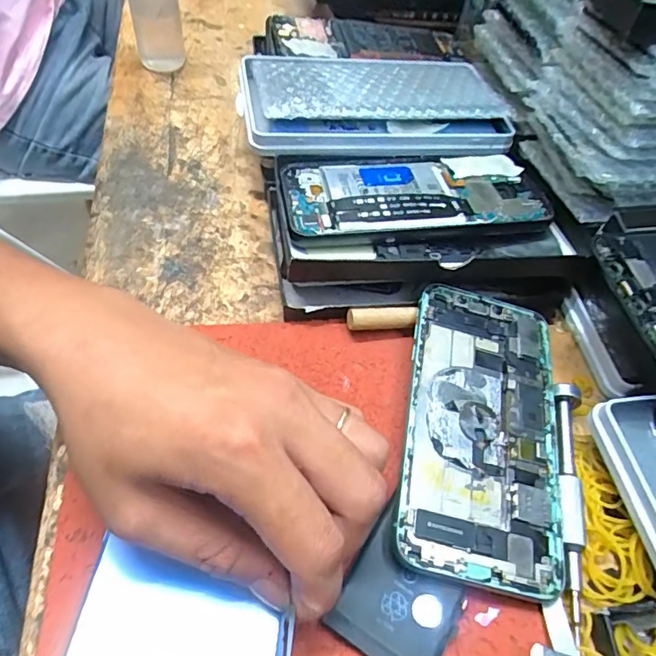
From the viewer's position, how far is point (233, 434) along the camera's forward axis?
167 mm

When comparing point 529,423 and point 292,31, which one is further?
point 292,31

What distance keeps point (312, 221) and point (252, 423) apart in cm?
15.7

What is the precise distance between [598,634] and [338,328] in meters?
0.180

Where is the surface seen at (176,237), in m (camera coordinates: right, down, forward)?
(-0.094, -0.056, 0.318)

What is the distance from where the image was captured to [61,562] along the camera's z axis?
0.206 meters

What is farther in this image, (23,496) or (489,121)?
(23,496)

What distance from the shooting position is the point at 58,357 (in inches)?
7.58

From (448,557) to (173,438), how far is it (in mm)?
123

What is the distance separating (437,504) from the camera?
0.739 ft

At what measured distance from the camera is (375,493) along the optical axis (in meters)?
0.186

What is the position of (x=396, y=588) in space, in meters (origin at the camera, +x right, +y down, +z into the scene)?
(0.028, 0.106, 0.208)

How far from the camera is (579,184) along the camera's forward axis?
0.981 ft

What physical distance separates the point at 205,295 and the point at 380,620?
0.610 ft

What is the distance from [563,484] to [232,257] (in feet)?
0.716

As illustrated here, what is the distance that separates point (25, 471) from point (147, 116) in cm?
28.4

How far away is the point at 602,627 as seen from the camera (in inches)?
8.19

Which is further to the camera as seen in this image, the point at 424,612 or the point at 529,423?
the point at 529,423

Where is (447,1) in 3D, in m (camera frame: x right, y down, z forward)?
(0.108, -0.294, 0.463)

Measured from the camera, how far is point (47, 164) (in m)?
0.714

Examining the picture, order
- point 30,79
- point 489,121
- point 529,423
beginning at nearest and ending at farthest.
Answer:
point 529,423 → point 489,121 → point 30,79

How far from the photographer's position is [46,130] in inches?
27.14

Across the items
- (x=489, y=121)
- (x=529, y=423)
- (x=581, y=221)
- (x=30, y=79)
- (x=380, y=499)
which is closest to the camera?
(x=380, y=499)
